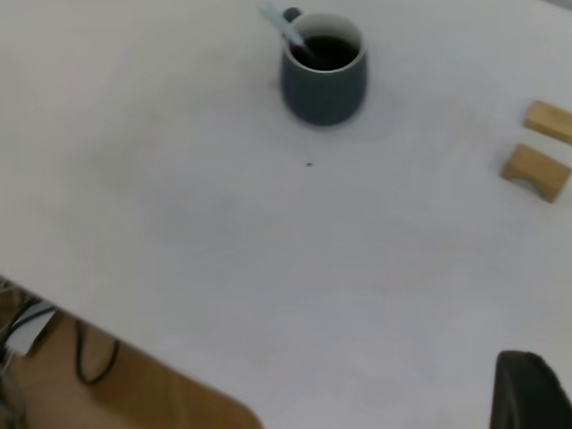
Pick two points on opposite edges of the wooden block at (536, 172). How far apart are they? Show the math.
Real size ≈ 5.8 cm
Opposite edges: (510, 158), (563, 186)
Size in pixels = √((563 - 510)² + (186 - 158)²) = 60 px
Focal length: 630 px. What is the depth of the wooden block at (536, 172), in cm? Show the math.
Depth = focal length × real size / size in pixels = 630 × 5.8 / 60 = 60.9 cm
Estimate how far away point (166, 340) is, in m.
0.57
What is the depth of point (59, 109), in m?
0.68
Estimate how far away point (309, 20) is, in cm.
65.1
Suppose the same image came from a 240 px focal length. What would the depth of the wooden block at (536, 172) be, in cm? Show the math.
Depth = focal length × real size / size in pixels = 240 × 5.8 / 60 = 23.2 cm
